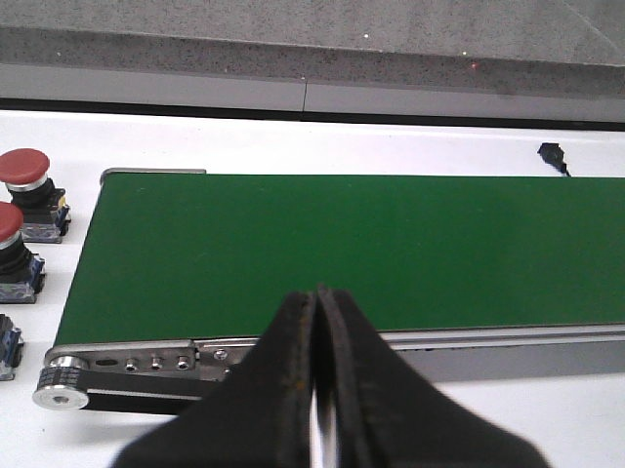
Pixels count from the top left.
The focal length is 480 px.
(1) To close the horizontal gap between the red button at 24,166 and the gripper by moving only the red button at 24,166, should it be shifted left or right?
Solution: right
(2) Which side of the red button at 24,166 do I put my fingers on to slide it farther from the gripper, left or right, in the camera view?
Solution: right
